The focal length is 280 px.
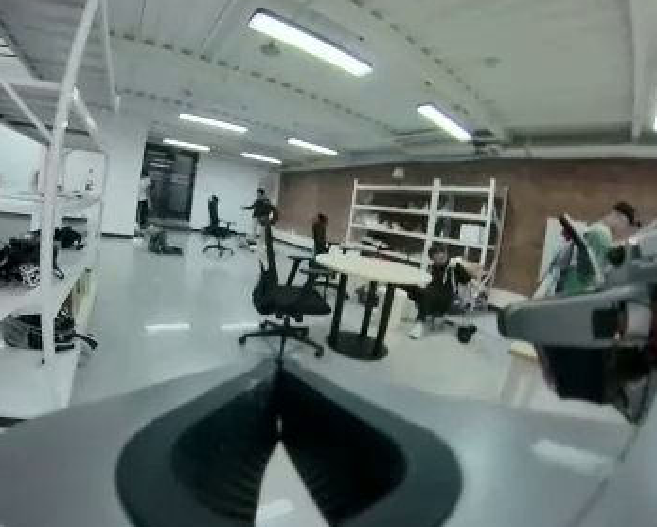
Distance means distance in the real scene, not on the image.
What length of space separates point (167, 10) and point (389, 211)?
16.265ft

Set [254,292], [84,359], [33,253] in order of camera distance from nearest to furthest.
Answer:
[33,253], [84,359], [254,292]

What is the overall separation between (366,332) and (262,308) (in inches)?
46.21

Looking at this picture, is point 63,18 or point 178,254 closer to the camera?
point 63,18

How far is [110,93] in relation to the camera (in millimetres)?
1440

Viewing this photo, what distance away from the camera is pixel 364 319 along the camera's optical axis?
9.134 ft

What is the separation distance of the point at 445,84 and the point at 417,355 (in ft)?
9.064

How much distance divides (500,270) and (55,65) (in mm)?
5823

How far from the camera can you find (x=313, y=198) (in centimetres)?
672.6

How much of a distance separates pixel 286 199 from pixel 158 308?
472.5 cm

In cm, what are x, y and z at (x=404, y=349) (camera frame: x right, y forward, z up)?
(71.1, 268.2, -80.3)

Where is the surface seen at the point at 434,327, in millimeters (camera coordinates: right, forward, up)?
(1265, 3424, -762)

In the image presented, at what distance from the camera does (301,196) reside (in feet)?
22.113

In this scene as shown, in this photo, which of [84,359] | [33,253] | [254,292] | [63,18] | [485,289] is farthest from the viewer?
[485,289]

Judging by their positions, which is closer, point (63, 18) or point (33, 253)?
point (63, 18)

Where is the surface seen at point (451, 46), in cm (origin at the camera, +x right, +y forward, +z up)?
(125.1, 220.4, 196.5)

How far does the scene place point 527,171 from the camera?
4131mm

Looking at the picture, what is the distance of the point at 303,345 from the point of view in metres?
2.411

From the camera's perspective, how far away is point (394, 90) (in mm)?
3354

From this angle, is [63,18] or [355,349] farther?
[355,349]

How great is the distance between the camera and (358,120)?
449.3cm

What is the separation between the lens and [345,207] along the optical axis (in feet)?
21.059

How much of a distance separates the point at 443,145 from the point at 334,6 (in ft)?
11.561
